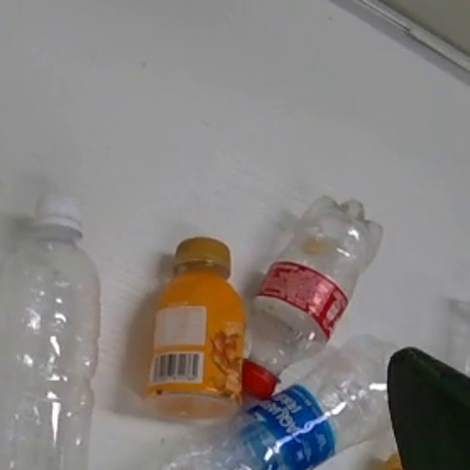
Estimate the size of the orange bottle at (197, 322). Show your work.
Real span ≈ 12.2 cm
Endpoints: (192, 416), (202, 237)
Apparent span = √((202 − 192)² + (416 − 237)²) = 179 px
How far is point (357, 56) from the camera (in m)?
0.597
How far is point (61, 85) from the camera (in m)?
0.486
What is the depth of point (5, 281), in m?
0.435
